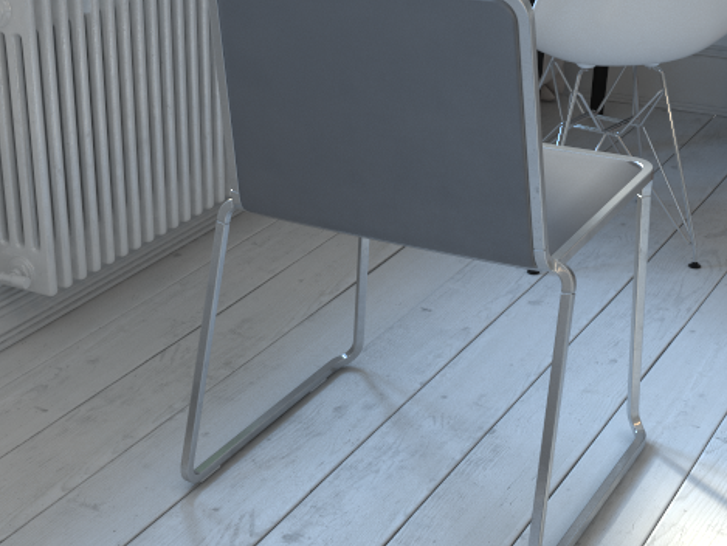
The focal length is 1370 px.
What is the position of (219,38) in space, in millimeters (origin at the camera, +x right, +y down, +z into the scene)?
(-184, -296, 1760)

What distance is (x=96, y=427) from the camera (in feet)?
7.29

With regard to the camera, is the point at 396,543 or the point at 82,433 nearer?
the point at 396,543

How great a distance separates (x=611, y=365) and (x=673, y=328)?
0.21m

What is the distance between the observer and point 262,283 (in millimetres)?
2789

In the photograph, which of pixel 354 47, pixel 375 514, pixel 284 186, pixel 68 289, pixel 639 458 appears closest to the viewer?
pixel 354 47

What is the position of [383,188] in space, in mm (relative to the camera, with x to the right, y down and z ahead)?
(24, -106, 1770)

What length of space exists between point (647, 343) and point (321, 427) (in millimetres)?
676

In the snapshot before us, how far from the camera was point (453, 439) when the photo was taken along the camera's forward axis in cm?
221

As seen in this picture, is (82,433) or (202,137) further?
(202,137)

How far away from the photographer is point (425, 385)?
2.40 meters

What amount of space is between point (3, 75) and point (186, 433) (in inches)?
29.1

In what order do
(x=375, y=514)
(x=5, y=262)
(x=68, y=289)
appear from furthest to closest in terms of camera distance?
(x=68, y=289), (x=5, y=262), (x=375, y=514)

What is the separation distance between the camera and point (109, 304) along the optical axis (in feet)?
8.77

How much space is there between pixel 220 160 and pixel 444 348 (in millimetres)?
674

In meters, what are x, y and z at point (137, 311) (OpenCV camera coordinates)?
(-0.44, 0.07, 2.65)

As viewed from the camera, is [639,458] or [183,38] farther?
[183,38]

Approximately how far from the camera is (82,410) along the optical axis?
227 cm

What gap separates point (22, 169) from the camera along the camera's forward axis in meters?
2.37

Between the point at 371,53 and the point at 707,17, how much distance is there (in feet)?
4.05

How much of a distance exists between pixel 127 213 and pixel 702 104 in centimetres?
194

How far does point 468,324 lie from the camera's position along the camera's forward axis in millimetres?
2620

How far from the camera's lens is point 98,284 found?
8.94 ft
